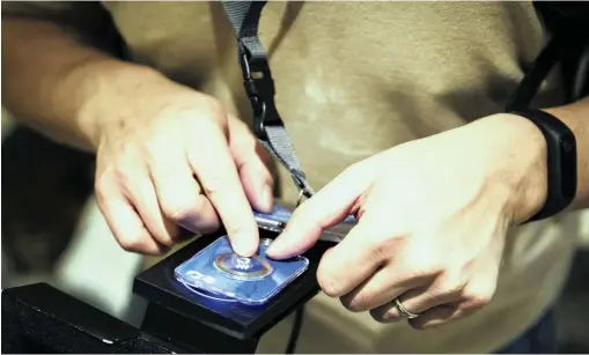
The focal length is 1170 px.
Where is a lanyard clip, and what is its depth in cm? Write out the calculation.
Location: (259, 94)
Endpoints: (245, 53), (266, 140)
Apparent span = √((266 − 245)² + (140 − 53)²) = 89 px
Physical span ≈ 4.7 cm
Depth = focal length × physical span / apparent span = 1170 × 4.7 / 89 = 61.8 cm
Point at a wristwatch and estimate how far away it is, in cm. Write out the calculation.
Location: (556, 161)
Endpoints: (549, 113), (561, 209)
Apparent span = √((561 − 549)² + (209 − 113)²) = 97 px
Physical span ≈ 5.0 cm
Depth = focal length × physical span / apparent span = 1170 × 5.0 / 97 = 60.3 cm
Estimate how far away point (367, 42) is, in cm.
64.6
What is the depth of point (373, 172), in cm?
56.2
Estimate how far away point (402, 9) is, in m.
0.633
